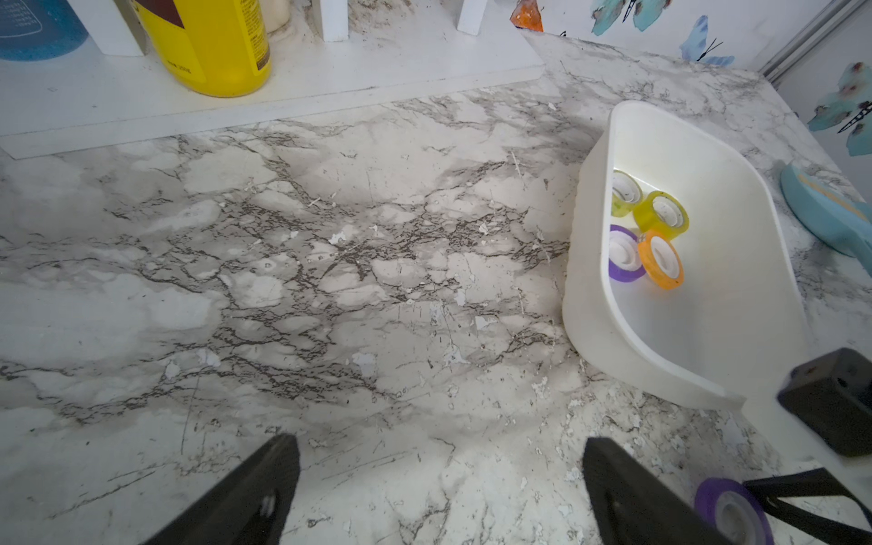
To center the yellow bottle at (207, 37) on the gripper's axis, what sideways and vertical motion is required? (Unit: inches)
Answer: 5.7 to the left, 5.0 up
Would lining up on the purple roll at (625, 262) mean heading right?
Answer: yes
How far should the end effector advance along its axis to be level with the yellow bottle at (207, 37)? (Unit: inches) Number only.
Answer: 6.8
How deep is the purple roll at (625, 262) relative to the fingertips, in the gripper's pointing direction? (Unit: inches) Number only.
Answer: 7.3
